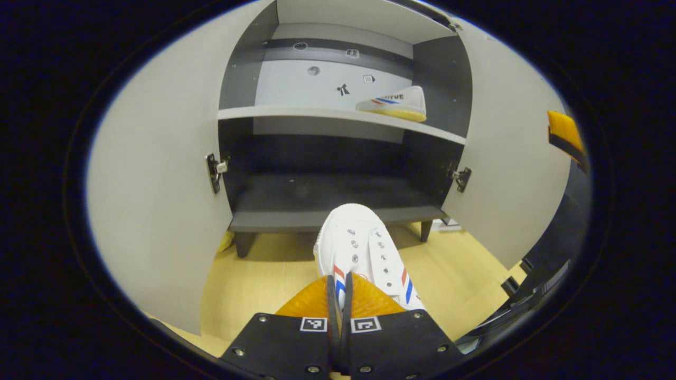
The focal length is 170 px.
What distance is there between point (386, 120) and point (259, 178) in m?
0.343

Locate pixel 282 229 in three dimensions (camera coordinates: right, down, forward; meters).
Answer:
(-0.086, 0.067, 0.253)

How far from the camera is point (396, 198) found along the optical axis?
14.80 inches

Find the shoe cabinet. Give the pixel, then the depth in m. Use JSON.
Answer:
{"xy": [338, 184], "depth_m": 0.417}

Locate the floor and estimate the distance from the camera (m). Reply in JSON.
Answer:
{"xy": [253, 285], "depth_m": 0.250}

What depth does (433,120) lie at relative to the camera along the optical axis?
15.23 inches

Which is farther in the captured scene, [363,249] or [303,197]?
[303,197]

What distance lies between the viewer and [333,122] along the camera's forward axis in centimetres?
44.7

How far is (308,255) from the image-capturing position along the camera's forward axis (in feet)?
1.144

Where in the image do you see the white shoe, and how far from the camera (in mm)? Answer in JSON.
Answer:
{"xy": [358, 248], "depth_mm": 147}

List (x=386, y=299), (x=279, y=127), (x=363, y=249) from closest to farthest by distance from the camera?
(x=386, y=299)
(x=363, y=249)
(x=279, y=127)

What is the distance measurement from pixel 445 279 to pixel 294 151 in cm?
55.4

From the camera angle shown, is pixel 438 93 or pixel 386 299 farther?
pixel 438 93

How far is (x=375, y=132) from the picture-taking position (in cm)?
49.0

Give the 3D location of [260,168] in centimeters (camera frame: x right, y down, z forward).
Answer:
(-22.5, -8.1, 46.5)

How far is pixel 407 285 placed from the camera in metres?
0.111

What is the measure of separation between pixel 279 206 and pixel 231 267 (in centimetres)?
19.4

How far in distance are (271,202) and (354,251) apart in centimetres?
22.0

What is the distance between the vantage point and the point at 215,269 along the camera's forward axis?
255 mm

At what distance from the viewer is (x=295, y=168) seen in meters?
0.489
